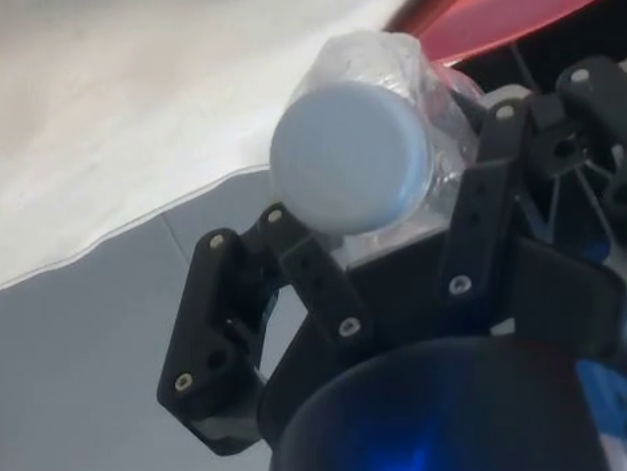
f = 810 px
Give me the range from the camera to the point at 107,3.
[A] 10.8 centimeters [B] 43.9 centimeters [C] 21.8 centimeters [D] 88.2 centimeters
[C] 21.8 centimeters
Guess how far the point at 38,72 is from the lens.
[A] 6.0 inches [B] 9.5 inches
[B] 9.5 inches
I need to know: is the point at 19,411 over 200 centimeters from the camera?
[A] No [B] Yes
[A] No
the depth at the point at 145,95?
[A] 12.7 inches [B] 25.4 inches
[A] 12.7 inches
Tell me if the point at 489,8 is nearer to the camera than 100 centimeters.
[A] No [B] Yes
[B] Yes
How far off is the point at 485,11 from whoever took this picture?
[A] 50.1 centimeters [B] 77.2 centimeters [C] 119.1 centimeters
[A] 50.1 centimeters
